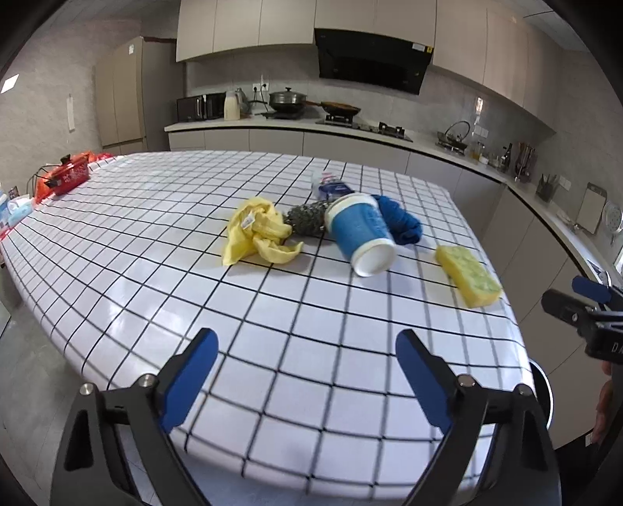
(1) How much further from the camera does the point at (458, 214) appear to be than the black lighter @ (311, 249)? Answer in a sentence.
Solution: I can't answer that: there isn't a black lighter in the photo.
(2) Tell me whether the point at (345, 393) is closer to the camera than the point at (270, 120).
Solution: yes
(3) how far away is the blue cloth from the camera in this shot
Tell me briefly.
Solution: About 31.1 centimeters.
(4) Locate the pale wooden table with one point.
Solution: I can't tell, because I don't see any pale wooden table.
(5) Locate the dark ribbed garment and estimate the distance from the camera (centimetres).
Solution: I can't find the dark ribbed garment in this picture.
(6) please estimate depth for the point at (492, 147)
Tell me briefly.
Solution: 151.5 centimeters, roughly.
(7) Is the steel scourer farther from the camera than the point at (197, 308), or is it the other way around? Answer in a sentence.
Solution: The steel scourer is further away.
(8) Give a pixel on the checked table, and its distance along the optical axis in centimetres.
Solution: (194, 295), 22.9 centimeters
